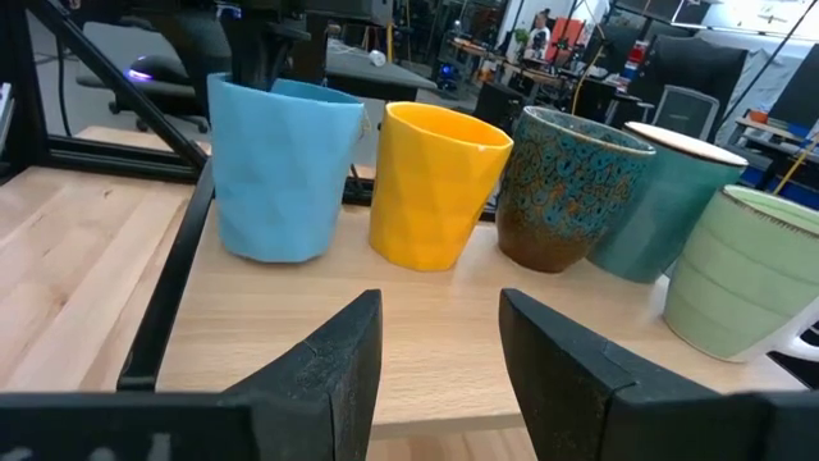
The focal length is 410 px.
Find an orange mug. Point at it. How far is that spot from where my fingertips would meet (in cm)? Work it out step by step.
Where the fingertips would meet: at (447, 302), depth ≈ 10.9 cm
Orange mug: at (435, 186), depth ≈ 26.1 cm
Forward = object depth - fingertip depth = 26.1 - 10.9 = 15.2 cm
Right of the fingertips ≈ 0.7 cm
Down from the fingertips ≈ -4.7 cm
Straight-line distance = √(forward² + right² + down²) = √(15.2² + 0.7² + (-4.7)²) = 15.9 cm
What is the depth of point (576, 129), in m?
0.342
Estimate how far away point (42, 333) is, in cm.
33.8
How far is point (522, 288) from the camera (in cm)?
30.7
